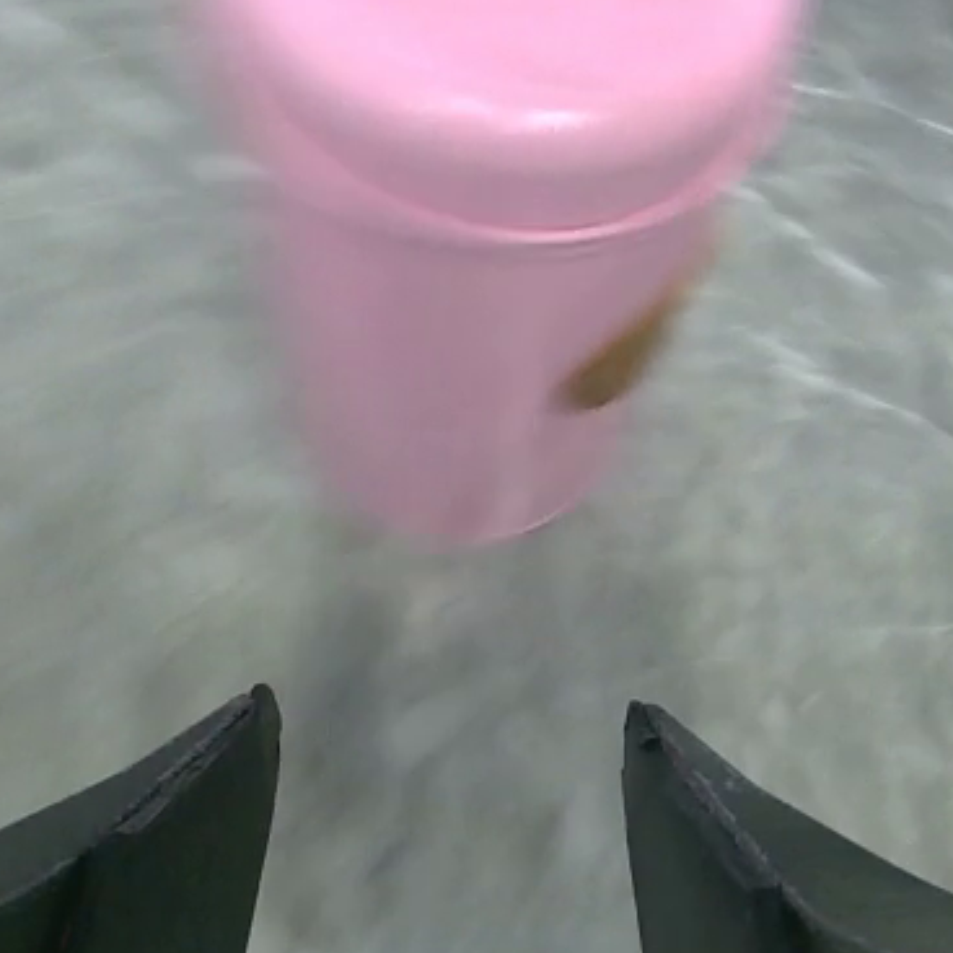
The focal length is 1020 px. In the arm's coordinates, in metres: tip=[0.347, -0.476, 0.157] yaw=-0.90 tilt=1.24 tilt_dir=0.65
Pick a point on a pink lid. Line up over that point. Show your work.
Pink lid: at (519, 102)
Going straight down, the gripper lands at: (440, 840)
Error right in the picture: about 0.008 m
Error up in the picture: about 0.087 m
Picture right, in the arm's axes = (cos(yaw), sin(yaw)) = (cos(-0.90), sin(-0.90)) = (0.622, -0.783)
Picture up, in the arm's axes = (-sin(yaw), cos(yaw)) = (0.783, 0.622)
Move = error right * picture right + error up * picture up = 0.008 * (0.622, -0.783) + 0.087 * (0.783, 0.622) = (0.073, 0.048) m
Target = tip + move = (0.347, -0.476) + (0.073, 0.048) = (0.420, -0.428) m
Distance to move = sqrt(0.073^2 + 0.048^2) = 0.087 m
Lined up to begin with (within 0.02 m)? 0.087 >= 0.02, so no
